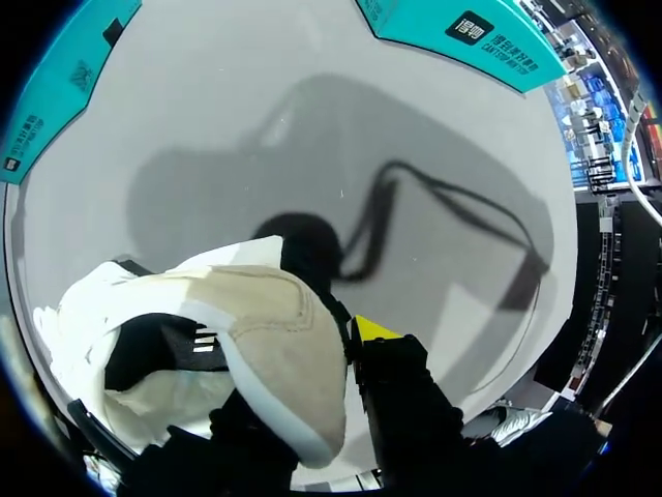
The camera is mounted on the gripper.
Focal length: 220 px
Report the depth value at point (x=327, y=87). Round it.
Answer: I'd say 17 centimetres.
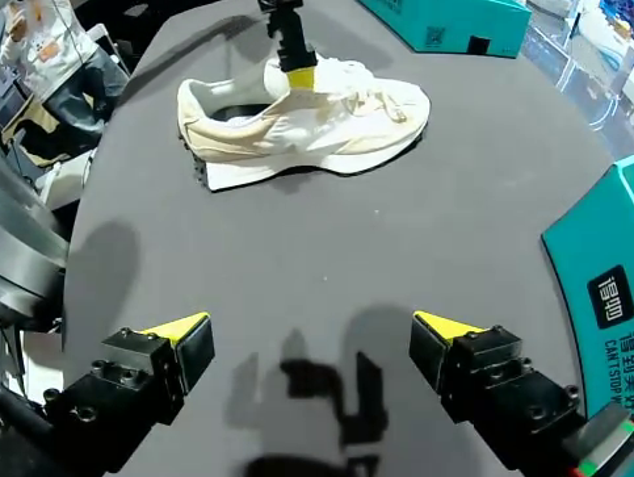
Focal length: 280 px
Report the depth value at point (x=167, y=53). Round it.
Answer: I'd say 50 centimetres.
